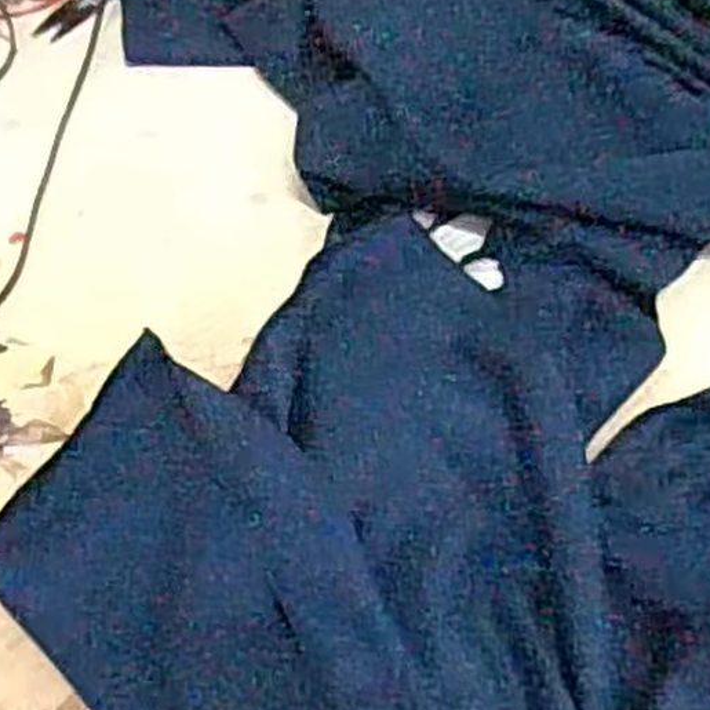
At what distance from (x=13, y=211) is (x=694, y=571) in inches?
14.51

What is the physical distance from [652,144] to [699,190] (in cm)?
3.3

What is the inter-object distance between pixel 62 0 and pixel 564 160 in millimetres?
341

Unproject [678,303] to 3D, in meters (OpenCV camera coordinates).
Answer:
(0.143, -0.023, 0.493)

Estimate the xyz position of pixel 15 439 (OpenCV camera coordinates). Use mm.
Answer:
(-147, 37, 459)

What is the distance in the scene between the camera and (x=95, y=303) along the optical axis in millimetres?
504

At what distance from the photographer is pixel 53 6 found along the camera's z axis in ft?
2.177

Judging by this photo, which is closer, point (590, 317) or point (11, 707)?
point (11, 707)

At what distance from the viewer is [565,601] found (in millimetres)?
379

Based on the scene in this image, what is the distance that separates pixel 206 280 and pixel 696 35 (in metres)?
0.277

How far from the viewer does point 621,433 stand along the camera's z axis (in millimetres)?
452

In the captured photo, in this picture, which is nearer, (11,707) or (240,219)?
(11,707)

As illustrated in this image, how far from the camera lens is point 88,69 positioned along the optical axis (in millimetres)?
621

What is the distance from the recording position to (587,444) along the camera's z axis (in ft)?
1.472

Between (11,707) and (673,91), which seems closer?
(11,707)

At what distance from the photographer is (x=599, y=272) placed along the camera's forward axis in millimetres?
498

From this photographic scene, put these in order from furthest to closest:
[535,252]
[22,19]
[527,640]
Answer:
[22,19]
[535,252]
[527,640]

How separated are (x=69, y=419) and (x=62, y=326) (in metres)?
0.055

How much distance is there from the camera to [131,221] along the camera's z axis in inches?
21.55

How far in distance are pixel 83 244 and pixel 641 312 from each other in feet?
0.886

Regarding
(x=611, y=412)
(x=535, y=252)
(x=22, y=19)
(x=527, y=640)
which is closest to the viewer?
(x=527, y=640)

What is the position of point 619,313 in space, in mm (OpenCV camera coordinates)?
(115, -18, 485)

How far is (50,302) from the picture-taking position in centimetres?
50.7
